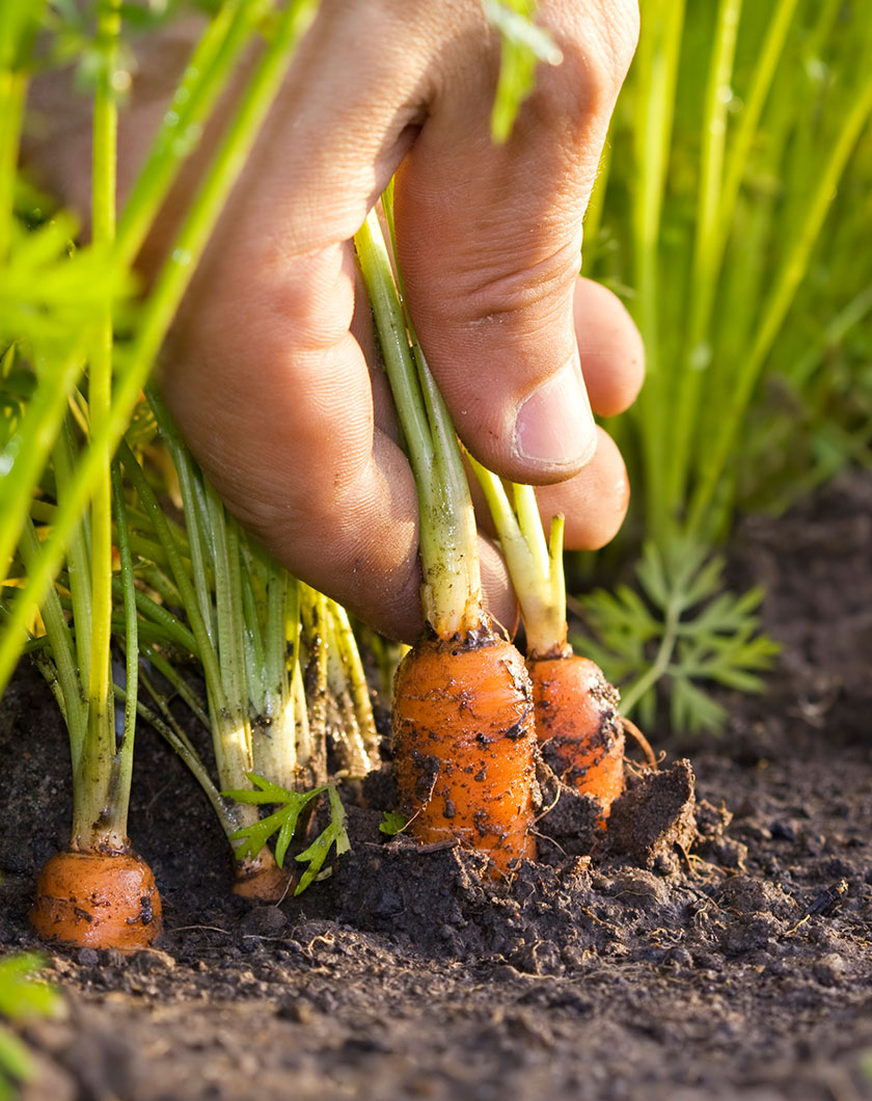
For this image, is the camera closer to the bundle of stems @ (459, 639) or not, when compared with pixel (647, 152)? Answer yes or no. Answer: yes
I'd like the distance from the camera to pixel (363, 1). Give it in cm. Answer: 16.7cm
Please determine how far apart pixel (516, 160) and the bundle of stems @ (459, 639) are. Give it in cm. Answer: 5.7cm
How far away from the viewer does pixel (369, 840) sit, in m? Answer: 0.196m
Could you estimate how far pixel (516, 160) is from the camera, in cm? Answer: 18.0cm
